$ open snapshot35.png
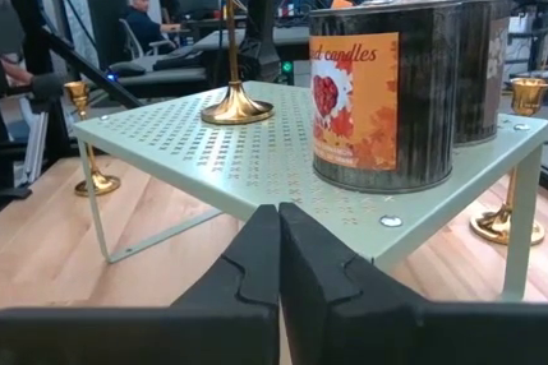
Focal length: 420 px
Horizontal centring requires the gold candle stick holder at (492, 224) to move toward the left.
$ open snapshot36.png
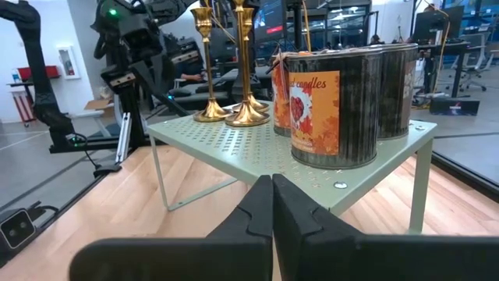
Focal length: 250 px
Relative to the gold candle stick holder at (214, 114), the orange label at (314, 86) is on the right in the image.
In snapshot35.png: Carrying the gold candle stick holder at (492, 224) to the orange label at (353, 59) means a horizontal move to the left in the frame.
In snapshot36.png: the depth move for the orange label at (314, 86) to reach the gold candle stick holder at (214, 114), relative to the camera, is farther
